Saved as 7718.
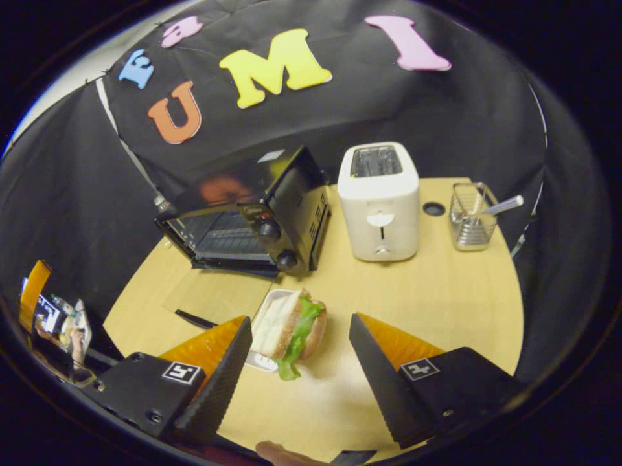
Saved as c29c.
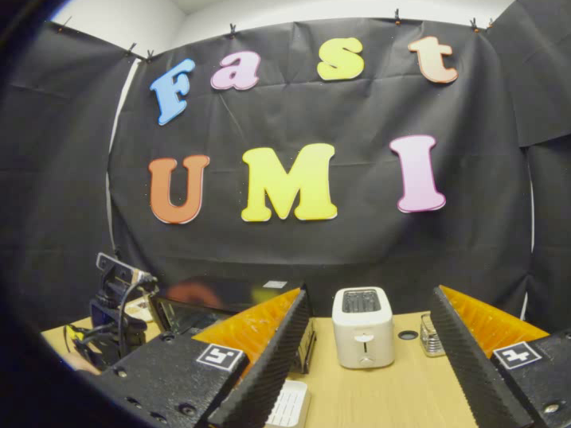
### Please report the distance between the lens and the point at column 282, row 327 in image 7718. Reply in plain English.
Estimated at 7.8 inches.

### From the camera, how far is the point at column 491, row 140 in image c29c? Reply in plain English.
26.5 inches.

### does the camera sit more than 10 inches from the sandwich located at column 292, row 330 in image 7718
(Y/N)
N

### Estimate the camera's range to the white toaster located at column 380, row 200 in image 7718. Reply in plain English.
About 11.1 inches from the camera.

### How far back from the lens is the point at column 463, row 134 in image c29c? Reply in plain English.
That's 27.9 inches.

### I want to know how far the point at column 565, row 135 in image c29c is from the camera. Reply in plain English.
15.0 inches, roughly.

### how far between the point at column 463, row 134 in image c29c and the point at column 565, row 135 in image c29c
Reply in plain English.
That's roughly 15.5 inches.

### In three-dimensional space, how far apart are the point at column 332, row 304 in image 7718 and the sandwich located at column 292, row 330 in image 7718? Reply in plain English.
The distance is about 5.5 inches.

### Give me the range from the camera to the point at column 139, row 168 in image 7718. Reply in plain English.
Maybe 34.4 inches.

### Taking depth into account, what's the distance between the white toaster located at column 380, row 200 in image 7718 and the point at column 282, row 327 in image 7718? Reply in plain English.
approx 8.9 inches

